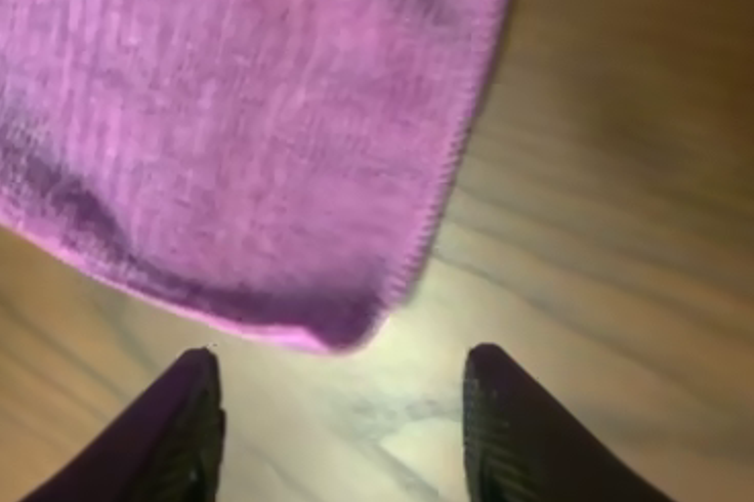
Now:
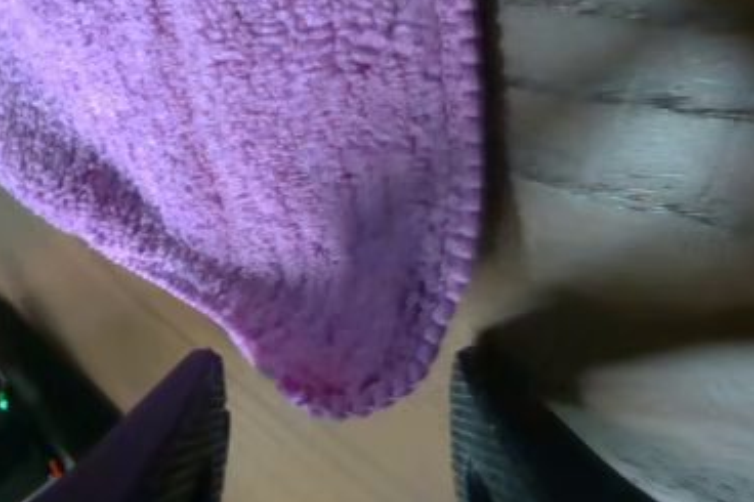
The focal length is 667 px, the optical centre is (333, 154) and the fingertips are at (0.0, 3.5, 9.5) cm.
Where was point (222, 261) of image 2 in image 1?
[187, 277]
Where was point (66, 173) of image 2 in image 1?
[49, 189]
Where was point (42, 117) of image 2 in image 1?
[32, 143]
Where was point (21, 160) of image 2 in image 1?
[2, 169]
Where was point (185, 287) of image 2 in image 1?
[148, 292]
